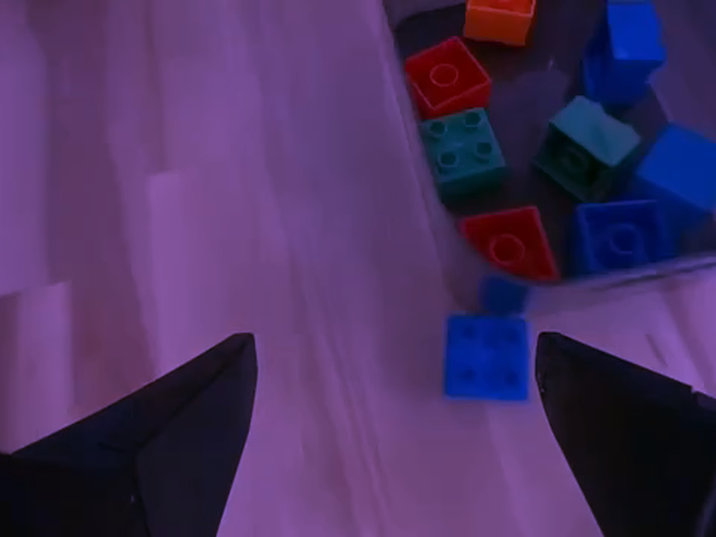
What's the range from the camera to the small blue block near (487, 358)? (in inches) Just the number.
7.4
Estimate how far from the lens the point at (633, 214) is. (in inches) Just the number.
7.6
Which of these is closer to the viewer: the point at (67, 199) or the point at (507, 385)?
point at (507, 385)
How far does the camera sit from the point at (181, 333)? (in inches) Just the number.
8.8
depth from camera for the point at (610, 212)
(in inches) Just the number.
7.7
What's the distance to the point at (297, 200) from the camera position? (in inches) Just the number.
9.5
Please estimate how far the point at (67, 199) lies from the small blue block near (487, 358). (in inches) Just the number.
8.8
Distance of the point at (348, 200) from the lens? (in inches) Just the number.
9.4
